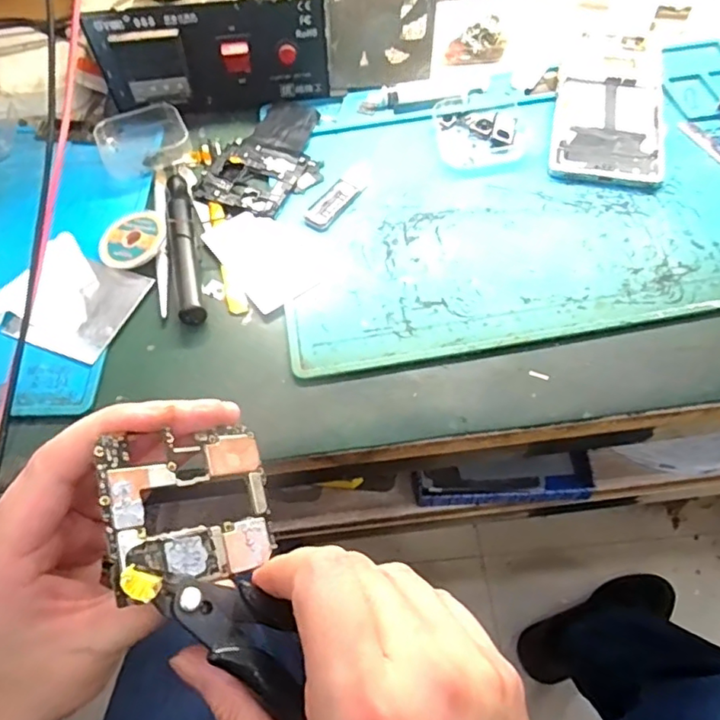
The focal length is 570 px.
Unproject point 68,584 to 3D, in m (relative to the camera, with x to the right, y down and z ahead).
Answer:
(-0.107, 0.083, 0.211)

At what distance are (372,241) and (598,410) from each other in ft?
0.566

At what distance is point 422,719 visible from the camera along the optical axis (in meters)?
0.156

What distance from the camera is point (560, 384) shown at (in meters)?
0.318

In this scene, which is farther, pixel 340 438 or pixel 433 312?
pixel 433 312

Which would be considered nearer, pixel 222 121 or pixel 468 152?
pixel 468 152

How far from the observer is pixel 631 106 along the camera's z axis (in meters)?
0.418

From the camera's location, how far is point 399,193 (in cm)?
39.7

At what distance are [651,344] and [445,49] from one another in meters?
0.318

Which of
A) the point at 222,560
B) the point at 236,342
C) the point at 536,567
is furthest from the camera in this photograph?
the point at 536,567

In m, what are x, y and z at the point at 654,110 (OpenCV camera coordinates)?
(0.213, -0.181, 0.415)

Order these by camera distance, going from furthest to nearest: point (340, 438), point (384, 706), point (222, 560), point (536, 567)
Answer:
point (536, 567) → point (340, 438) → point (222, 560) → point (384, 706)

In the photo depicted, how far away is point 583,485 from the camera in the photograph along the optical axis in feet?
1.378

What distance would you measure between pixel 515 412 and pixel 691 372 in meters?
0.102

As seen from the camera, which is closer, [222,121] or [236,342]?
[236,342]

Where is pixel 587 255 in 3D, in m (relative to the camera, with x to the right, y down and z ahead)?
(0.143, -0.066, 0.362)

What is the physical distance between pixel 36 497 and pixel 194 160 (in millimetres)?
301

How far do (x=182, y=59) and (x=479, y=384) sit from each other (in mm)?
307

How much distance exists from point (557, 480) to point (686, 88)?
318 millimetres

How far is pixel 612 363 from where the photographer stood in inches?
12.75

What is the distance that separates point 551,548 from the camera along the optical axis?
1.010 metres

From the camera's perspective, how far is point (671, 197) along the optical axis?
384 mm

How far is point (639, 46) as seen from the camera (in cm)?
45.4
